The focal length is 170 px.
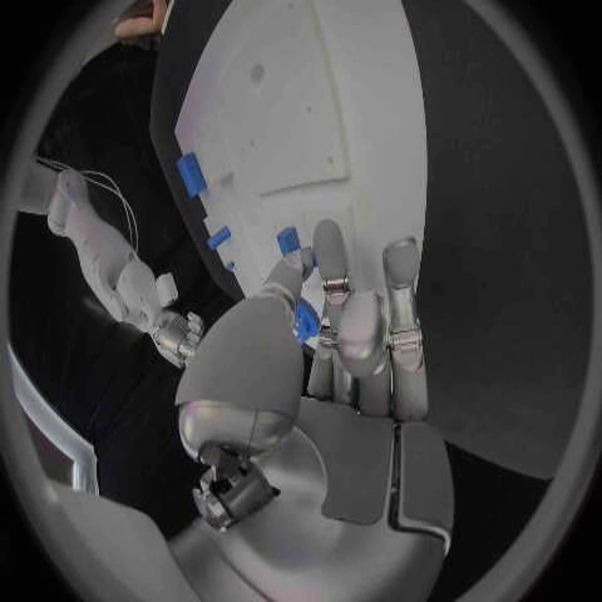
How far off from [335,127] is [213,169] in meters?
0.156

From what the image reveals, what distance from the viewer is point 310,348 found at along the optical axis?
340 mm

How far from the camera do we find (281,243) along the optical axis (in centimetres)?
16.0

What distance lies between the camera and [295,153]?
0.116 m

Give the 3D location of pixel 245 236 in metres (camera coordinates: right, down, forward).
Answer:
(-0.090, -0.082, 0.246)

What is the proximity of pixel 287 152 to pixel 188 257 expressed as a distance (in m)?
1.051

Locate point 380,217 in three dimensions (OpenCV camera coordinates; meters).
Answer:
(0.056, -0.050, 0.112)

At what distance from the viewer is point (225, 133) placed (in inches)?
5.82

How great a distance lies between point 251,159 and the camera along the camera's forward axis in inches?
5.74

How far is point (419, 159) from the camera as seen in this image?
0.075 meters

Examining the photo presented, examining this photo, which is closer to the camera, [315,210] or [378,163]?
[378,163]

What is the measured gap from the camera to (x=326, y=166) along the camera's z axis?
4.25 inches

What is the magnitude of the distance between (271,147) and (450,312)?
0.628ft

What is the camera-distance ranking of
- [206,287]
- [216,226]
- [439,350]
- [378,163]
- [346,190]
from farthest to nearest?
1. [206,287]
2. [216,226]
3. [439,350]
4. [346,190]
5. [378,163]

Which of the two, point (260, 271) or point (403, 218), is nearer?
point (403, 218)

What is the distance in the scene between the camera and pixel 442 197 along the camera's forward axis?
0.077m

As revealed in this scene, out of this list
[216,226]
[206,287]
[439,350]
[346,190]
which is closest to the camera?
[346,190]

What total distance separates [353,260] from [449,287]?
0.279 ft

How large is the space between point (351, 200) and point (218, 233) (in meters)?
0.208

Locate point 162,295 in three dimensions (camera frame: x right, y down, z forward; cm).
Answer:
(-29.6, -1.2, 28.4)

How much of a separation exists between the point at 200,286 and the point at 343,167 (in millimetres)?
1153

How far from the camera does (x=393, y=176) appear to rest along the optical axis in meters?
0.091

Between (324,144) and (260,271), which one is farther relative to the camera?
(260,271)
